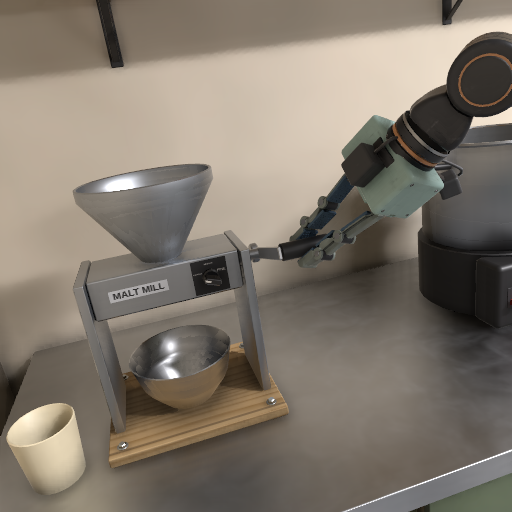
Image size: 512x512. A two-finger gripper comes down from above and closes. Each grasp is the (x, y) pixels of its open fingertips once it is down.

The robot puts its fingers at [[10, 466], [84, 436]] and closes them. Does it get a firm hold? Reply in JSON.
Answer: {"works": true}

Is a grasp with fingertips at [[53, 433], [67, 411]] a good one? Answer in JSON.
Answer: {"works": true}

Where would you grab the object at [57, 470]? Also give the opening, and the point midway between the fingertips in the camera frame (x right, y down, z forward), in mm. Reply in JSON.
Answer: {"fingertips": [[12, 467], [85, 433]], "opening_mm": 90, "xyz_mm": [-268, 253, 587]}

